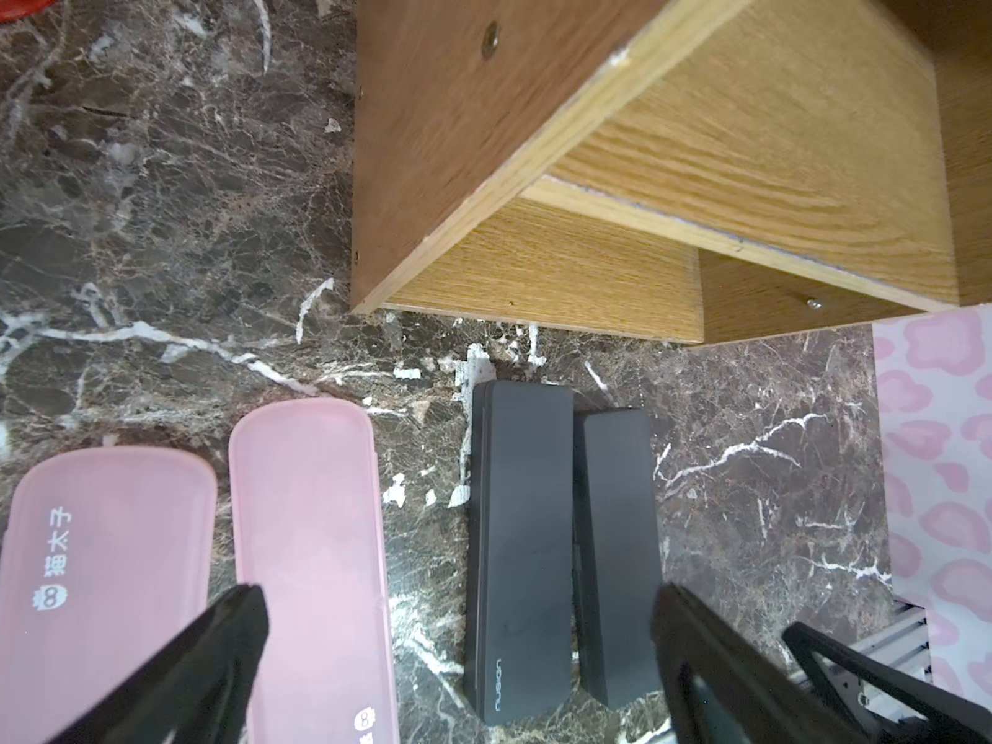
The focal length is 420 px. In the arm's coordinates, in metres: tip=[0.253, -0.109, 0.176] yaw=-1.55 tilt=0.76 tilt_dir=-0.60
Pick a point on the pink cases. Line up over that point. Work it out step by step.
Pink cases: at (314, 514)
Going straight down, the gripper lands at: (326, 505)
Error right in the picture ≈ -0.005 m
Error up in the picture ≈ -0.004 m
Picture right, in the arm's axes = (cos(yaw), sin(yaw)) = (cos(-1.55), sin(-1.55)) = (0.021, -1.000)
Picture up, in the arm's axes = (-sin(yaw), cos(yaw)) = (1.000, 0.021)
Move = error right × picture right + error up × picture up = -0.005 × (0.021, -1.000) + (-0.004) × (1.000, 0.021) = (-0.004, 0.005) m
Target = tip + move = (0.253, -0.109) + (-0.004, 0.005) = (0.249, -0.104) m
Length of the move = √((-0.004)² + 0.005²) = 0.006 m
Lined up before the move (within 0.02 m)? 0.006 < 0.02, so yes
